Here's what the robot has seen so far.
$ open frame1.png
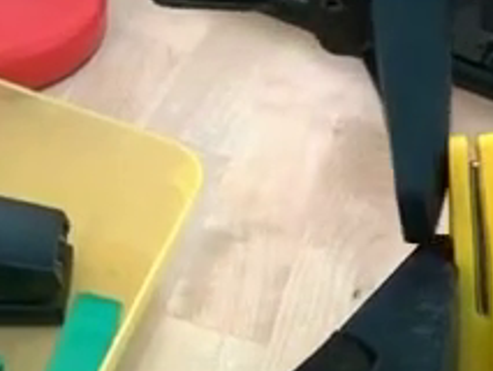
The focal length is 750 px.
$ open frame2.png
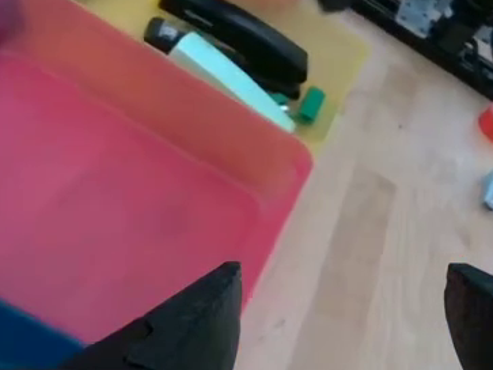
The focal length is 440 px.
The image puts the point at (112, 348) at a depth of 2.6in.
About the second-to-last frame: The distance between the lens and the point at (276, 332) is 13.9in.
